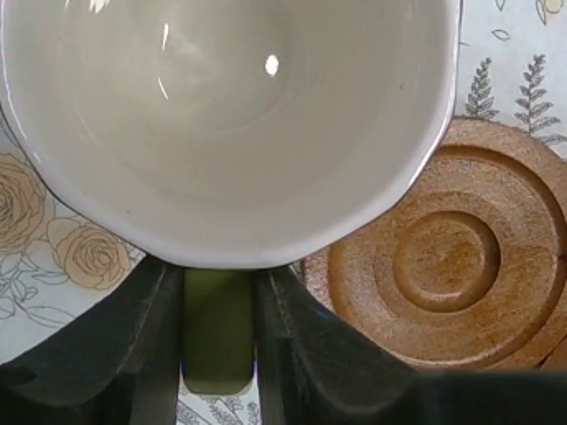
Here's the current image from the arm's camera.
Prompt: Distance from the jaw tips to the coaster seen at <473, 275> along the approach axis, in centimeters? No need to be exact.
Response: Approx. 5 cm.

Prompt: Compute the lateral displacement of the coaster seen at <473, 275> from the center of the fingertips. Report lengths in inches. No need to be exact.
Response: 4 in right to line up with the coaster seen at <473, 275>.

